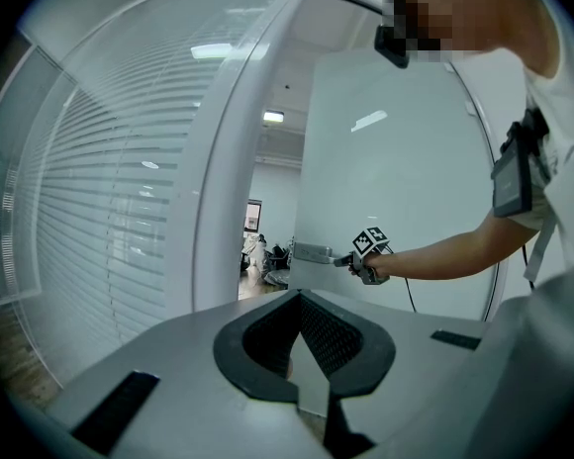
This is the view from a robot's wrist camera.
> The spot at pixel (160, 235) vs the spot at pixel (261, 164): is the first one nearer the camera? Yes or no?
Yes
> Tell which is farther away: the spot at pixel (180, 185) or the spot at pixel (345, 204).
spot at pixel (345, 204)
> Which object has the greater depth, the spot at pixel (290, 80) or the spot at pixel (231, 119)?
spot at pixel (290, 80)
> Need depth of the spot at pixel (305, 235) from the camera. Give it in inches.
26.3
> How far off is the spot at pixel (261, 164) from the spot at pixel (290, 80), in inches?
84.3
